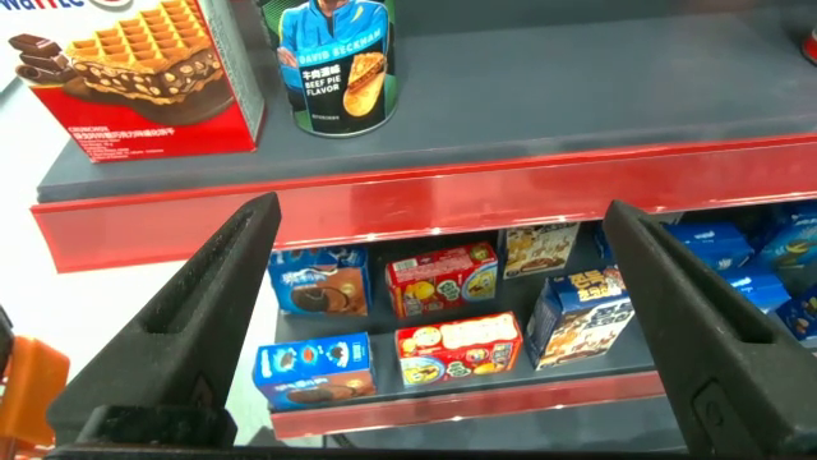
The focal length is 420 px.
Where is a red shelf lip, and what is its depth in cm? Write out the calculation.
Pixel: (511, 191)
Opposite edges: (424, 169), (430, 234)
Size in pixels = √((430 − 424)² + (234 − 169)²) = 65 px
Actual size ≈ 3.8 cm
Depth = focal length × actual size / size in pixels = 420 × 3.8 / 65 = 24.6 cm
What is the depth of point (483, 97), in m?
0.265
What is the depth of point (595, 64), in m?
0.285
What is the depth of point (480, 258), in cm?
57.9
